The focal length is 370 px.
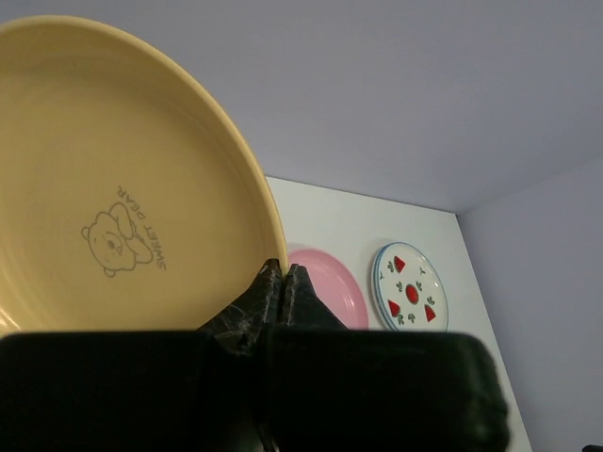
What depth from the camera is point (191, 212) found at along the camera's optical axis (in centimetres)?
16.9

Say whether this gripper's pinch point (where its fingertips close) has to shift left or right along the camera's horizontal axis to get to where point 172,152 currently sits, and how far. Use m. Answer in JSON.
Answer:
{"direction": "left", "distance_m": 0.051}

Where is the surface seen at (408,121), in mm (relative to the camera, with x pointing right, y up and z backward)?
(155, 156, -537)

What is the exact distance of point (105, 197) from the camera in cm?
17.4

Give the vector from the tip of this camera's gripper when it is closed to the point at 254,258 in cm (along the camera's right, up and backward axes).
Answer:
(-1.4, 0.4, -1.3)

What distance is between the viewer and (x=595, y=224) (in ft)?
2.57

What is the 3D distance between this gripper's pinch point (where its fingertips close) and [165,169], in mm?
73

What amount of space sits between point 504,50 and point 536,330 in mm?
693

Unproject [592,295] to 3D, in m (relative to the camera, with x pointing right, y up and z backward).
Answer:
(0.621, -0.141, -0.782)

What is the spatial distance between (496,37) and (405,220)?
0.46 metres

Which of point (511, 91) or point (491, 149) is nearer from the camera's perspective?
point (511, 91)

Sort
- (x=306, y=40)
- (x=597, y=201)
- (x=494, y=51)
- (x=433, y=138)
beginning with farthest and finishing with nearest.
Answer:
(x=597, y=201) > (x=433, y=138) > (x=494, y=51) > (x=306, y=40)

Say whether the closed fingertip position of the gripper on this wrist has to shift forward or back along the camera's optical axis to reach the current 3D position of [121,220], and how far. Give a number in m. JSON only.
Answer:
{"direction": "forward", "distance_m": 0.026}

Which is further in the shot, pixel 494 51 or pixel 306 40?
pixel 494 51

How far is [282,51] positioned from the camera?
14.77 inches

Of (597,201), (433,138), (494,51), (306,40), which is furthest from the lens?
(597,201)

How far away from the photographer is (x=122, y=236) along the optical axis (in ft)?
0.58

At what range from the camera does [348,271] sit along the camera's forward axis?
607 mm

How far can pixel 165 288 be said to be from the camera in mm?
178

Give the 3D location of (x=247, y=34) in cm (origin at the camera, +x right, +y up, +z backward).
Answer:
(-5.1, 18.5, -34.9)

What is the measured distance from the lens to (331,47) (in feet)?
1.25

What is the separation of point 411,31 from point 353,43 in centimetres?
6.0

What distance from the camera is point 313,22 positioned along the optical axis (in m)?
0.35

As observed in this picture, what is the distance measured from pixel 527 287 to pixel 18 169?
3.247 feet

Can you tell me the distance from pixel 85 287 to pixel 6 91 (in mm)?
96

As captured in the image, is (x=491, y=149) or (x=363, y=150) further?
(x=491, y=149)

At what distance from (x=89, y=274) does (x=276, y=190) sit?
0.44 meters
